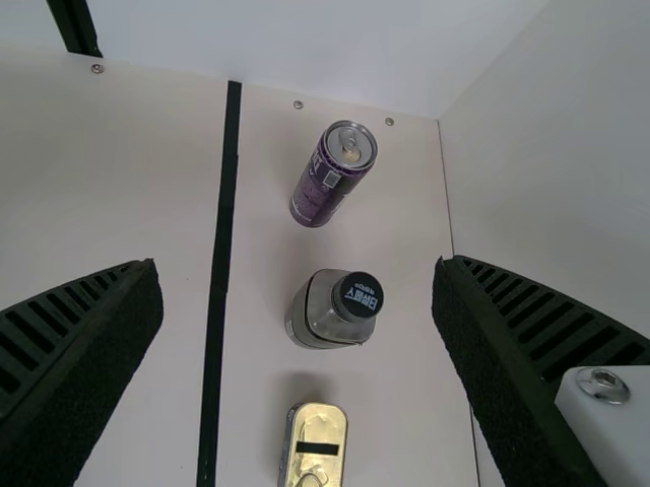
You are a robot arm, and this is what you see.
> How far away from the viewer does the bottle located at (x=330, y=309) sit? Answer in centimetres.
33 cm.
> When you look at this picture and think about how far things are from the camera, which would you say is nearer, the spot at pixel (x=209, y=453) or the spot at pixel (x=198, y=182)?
The spot at pixel (x=209, y=453).
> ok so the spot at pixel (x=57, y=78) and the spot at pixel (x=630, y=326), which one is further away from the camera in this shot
The spot at pixel (x=57, y=78).
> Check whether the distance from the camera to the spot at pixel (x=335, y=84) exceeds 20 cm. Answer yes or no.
Yes.
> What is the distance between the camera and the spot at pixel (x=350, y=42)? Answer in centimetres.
49 cm.
